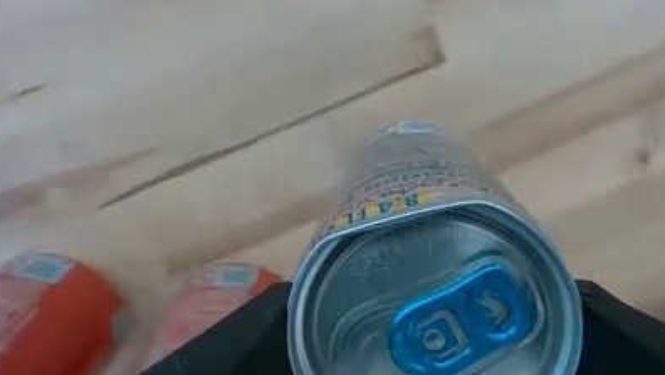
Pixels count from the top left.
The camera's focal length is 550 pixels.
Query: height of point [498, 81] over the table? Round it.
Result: 0 cm
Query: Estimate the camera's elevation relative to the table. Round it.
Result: 25 cm
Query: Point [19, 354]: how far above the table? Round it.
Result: 7 cm
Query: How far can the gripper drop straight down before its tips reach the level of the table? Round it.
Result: 15 cm
